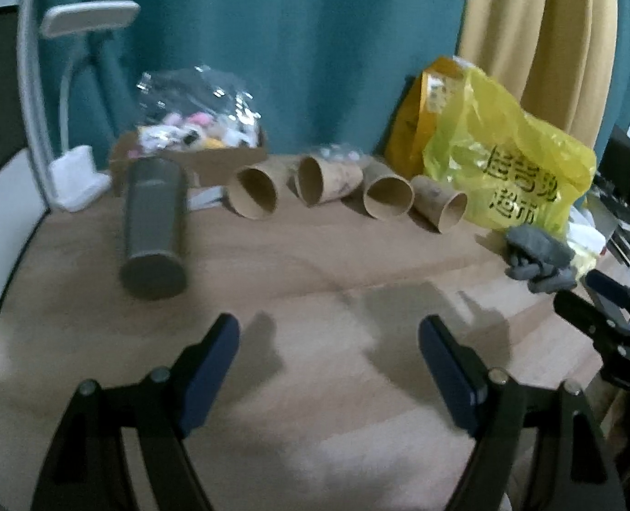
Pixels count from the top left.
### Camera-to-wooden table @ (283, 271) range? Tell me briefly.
The wooden table @ (283, 271) sits 0.301 metres from the camera.

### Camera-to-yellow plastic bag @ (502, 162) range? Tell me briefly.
The yellow plastic bag @ (502, 162) sits 0.389 metres from the camera.

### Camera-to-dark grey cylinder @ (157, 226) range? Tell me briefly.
The dark grey cylinder @ (157, 226) sits 0.225 metres from the camera.

